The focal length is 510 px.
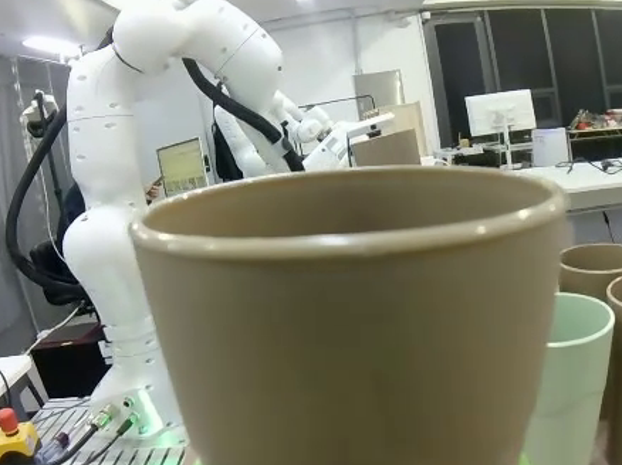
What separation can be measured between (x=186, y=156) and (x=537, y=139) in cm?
333.9

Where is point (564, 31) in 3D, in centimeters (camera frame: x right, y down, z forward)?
(299.8, -247.3, 524.9)

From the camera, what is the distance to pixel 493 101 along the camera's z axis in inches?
190.28

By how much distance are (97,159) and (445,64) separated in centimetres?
538.9

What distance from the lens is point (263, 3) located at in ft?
15.34

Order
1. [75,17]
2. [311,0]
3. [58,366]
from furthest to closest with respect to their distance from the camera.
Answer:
[311,0] → [75,17] → [58,366]

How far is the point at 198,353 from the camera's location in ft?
0.23

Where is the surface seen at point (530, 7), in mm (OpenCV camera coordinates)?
(2552, -2715, 5225)

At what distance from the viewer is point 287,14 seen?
206.04 inches

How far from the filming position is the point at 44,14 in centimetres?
359.0

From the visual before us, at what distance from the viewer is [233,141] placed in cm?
242.2

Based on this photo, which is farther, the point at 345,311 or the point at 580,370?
the point at 580,370

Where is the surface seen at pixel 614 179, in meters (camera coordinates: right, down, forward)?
(1.148, -0.223, 1.688)

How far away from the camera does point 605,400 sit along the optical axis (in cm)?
36.3

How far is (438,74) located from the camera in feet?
17.89

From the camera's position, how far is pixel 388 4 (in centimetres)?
533.7

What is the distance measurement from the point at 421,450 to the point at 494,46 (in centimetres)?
609.7

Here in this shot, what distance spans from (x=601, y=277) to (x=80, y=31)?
506.3cm

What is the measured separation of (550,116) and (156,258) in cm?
624.0

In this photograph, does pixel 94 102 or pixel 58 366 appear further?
pixel 58 366

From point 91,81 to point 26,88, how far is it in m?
4.47

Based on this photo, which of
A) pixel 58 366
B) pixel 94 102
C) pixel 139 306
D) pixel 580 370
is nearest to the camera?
pixel 580 370

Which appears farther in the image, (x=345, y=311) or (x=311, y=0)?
(x=311, y=0)
